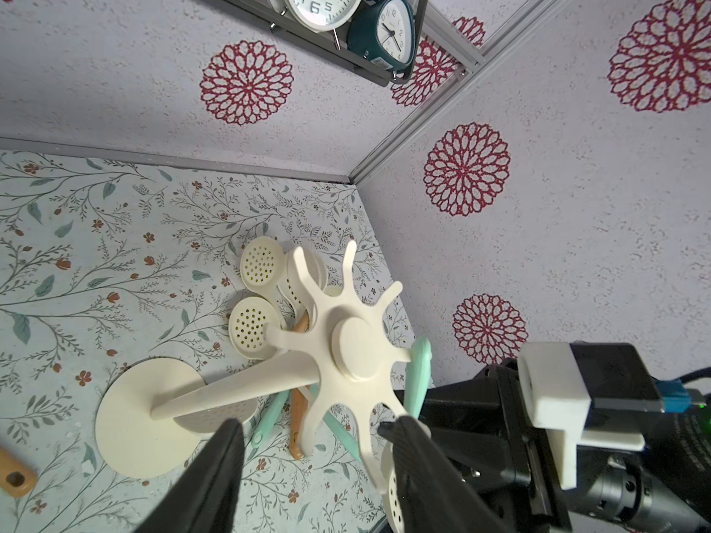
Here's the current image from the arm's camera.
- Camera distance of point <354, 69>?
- 0.455 meters
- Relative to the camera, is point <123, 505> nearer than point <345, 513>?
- yes
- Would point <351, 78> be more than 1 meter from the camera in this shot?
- no
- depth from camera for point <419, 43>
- 0.594 meters
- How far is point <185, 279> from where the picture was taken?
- 0.478 meters
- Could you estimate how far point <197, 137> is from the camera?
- 0.558 meters
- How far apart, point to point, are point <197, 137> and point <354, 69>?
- 0.330 meters
